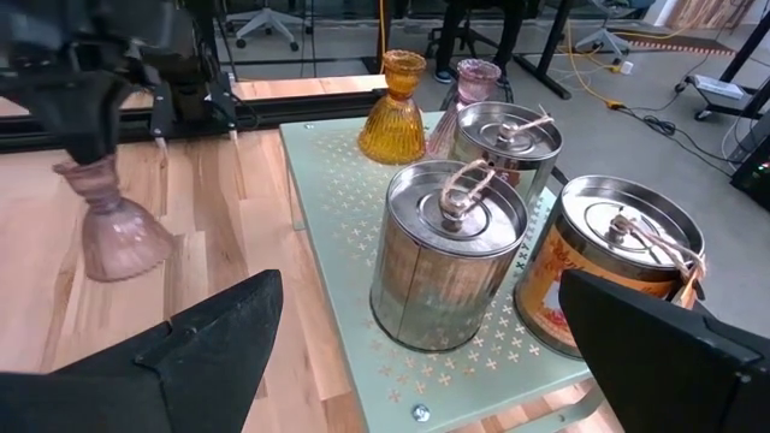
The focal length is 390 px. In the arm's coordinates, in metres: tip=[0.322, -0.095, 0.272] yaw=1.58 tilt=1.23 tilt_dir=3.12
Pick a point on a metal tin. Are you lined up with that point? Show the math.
Metal tin: at (445, 257)
Where the gripper would land if it went straight down: below the picture
Offset right in the picture ≈ 0.019 m
Offset up in the picture ≈ 0.055 m
Picture right, in the arm's axes = (cos(yaw), sin(yaw)) = (cos(1.58), sin(1.58)) = (-0.009, 1.000)
Picture up, in the arm's axes = (-sin(yaw), cos(yaw)) = (-1.000, -0.009)
Move = offset right * picture right + offset up * picture up = 0.019 * (-0.009, 1.000) + 0.055 * (-1.000, -0.009) = (-0.055, 0.019) m
Target = tip + move = (0.322, -0.095) + (-0.055, 0.019) = (0.267, -0.076) m
Length of the move = sqrt((-0.055)^2 + 0.019^2) = 0.058 m
Lined up (within 0.02 m)? 0.058 >= 0.02, so no
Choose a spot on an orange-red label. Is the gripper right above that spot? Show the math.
Orange-red label: at (557, 259)
Where the gripper would land if it went straight down: below the picture
Offset right in the picture ≈ 0.090 m
Offset up in the picture ≈ 0.081 m
Picture right, in the arm's axes = (cos(yaw), sin(yaw)) = (cos(1.58), sin(1.58)) = (-0.009, 1.000)
Picture up, in the arm's axes = (-sin(yaw), cos(yaw)) = (-1.000, -0.009)
Move = offset right * picture right + offset up * picture up = 0.090 * (-0.009, 1.000) + 0.081 * (-1.000, -0.009) = (-0.082, 0.089) m
Target = tip + move = (0.322, -0.095) + (-0.082, 0.089) = (0.240, -0.006) m
Length of the move = sqrt((-0.082)^2 + 0.089^2) = 0.121 m
Lined up (within 0.02 m)? 0.121 >= 0.02, so no
